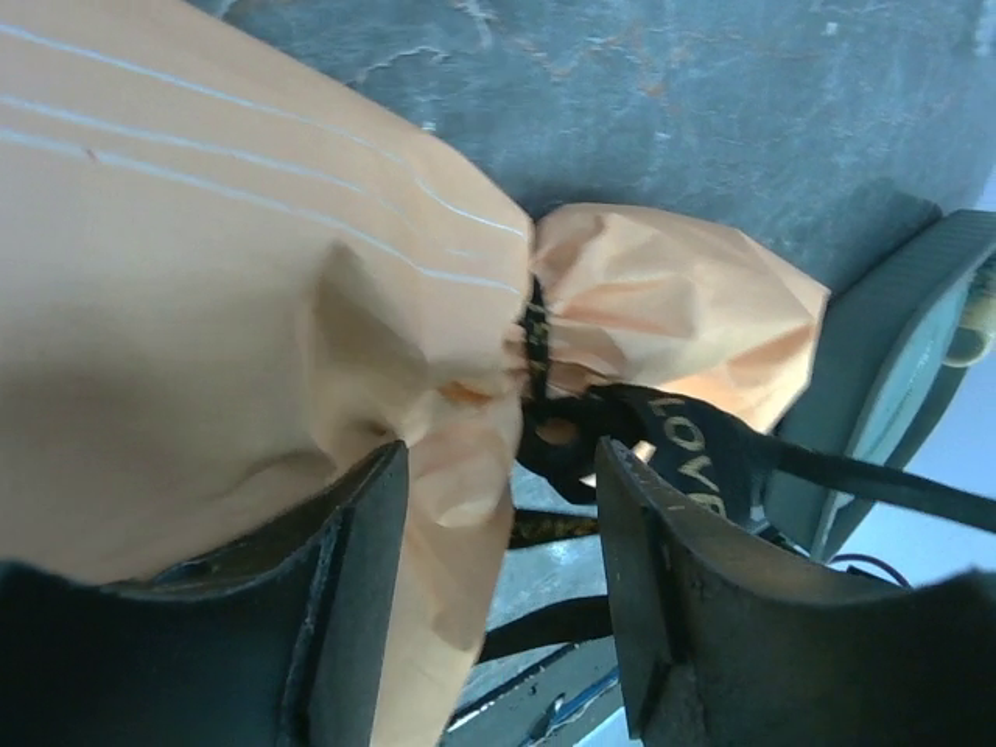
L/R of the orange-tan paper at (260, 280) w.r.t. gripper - Left.
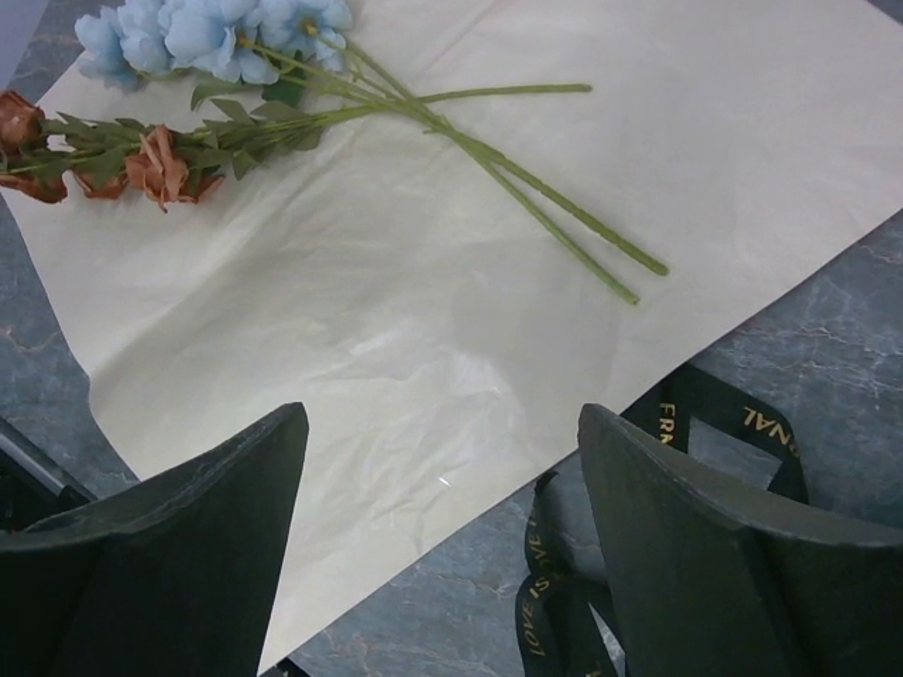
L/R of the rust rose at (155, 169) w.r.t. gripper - Left.
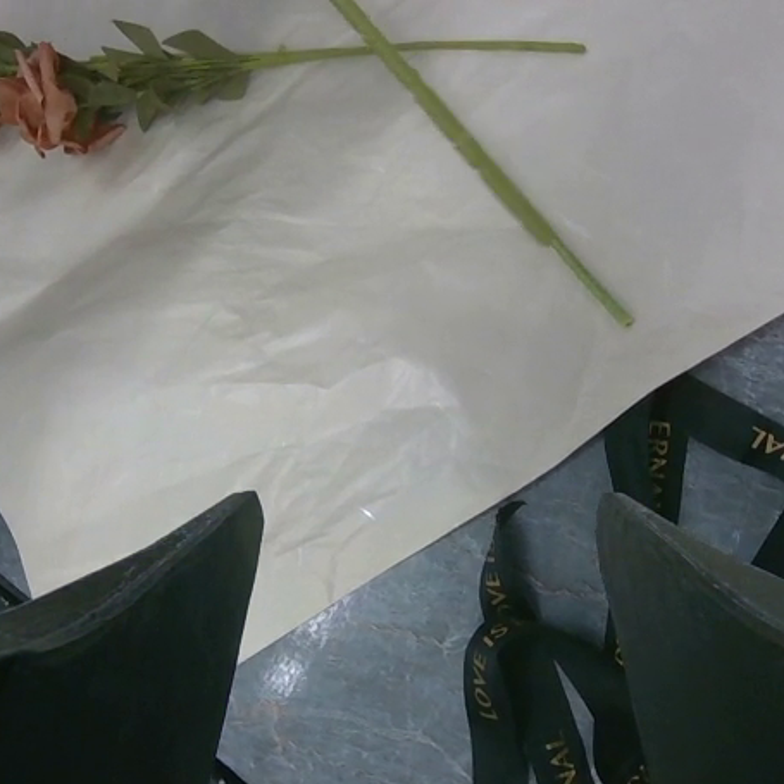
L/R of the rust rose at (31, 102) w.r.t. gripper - Left.
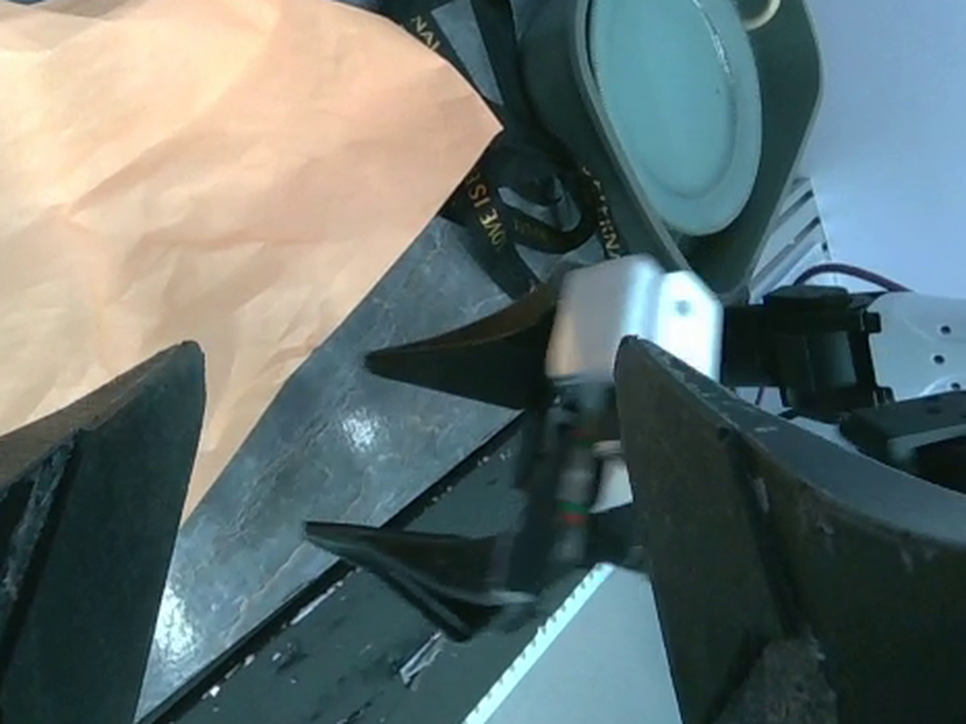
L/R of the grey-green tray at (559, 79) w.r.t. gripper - Right.
